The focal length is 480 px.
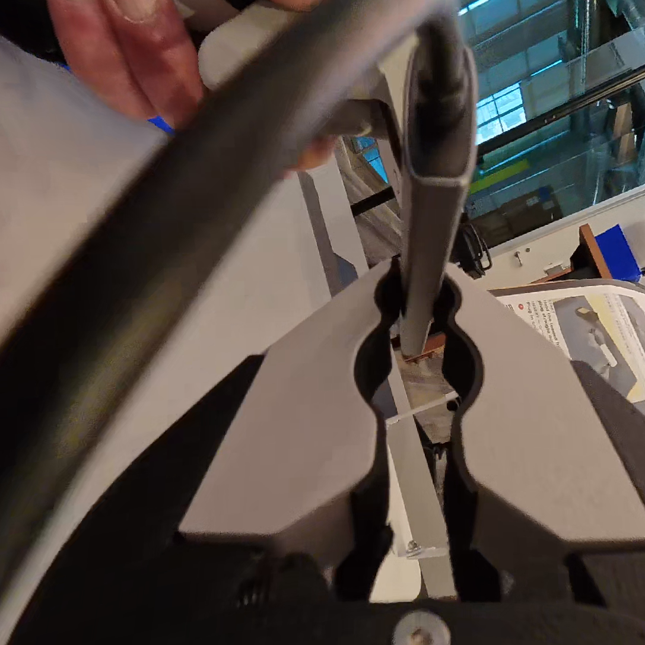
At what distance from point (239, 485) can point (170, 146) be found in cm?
5.0

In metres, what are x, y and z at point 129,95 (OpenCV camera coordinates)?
(-0.058, -0.072, 0.168)

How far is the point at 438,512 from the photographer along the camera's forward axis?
0.69 m

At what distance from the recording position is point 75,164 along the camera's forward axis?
357 millimetres

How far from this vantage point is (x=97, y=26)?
6.00 inches

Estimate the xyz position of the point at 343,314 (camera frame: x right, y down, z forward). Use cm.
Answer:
(0.6, -0.2, 10.8)

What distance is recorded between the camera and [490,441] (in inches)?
2.89

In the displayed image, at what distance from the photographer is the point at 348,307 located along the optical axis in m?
0.11

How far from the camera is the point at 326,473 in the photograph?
0.07m

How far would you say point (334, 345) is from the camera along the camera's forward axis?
0.10 metres

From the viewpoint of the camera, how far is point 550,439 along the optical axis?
0.235 feet

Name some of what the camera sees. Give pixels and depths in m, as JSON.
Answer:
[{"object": "hub", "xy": [431, 237], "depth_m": 0.076}, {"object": "thick dark lead", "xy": [157, 237], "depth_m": 0.040}]
